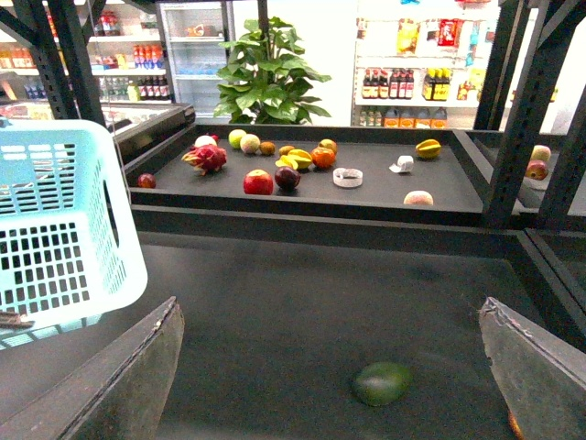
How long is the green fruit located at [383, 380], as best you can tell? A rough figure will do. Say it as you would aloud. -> nine centimetres
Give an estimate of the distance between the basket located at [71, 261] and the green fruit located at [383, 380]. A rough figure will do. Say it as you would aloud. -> fifty centimetres
